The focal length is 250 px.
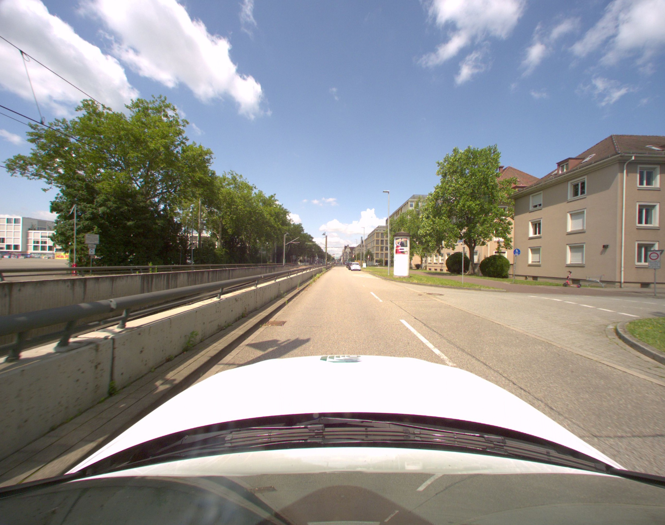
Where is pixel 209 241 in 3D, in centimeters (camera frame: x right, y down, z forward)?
(-2039, -317, 3993)

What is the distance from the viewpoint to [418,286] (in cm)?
1765

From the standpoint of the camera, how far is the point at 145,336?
309cm

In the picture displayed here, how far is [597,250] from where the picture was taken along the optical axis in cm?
2073

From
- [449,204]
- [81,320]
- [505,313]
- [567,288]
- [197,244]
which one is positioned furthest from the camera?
[197,244]

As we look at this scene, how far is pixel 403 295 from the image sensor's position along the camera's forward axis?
11.7 metres

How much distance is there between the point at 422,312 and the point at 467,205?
2334 cm

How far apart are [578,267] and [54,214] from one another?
45857mm

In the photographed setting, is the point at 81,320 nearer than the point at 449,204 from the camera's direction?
Yes

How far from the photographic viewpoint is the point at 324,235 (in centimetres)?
5004

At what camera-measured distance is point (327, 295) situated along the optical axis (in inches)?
468

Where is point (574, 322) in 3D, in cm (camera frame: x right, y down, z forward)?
(665, 170, 696)

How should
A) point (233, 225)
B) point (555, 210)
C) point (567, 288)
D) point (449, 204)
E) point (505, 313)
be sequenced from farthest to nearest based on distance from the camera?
1. point (233, 225)
2. point (449, 204)
3. point (555, 210)
4. point (567, 288)
5. point (505, 313)

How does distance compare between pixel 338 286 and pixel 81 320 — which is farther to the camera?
pixel 338 286

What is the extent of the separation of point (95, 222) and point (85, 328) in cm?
3170

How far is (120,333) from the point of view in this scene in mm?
2850

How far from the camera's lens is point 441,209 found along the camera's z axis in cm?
3084

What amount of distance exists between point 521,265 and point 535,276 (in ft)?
7.50

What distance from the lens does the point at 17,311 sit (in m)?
7.94

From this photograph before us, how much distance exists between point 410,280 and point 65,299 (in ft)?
65.2

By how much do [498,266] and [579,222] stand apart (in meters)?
9.29

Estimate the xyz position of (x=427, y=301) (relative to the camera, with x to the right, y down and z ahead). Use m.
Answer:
(3.71, 1.62, 10.20)

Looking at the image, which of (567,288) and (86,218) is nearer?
(567,288)
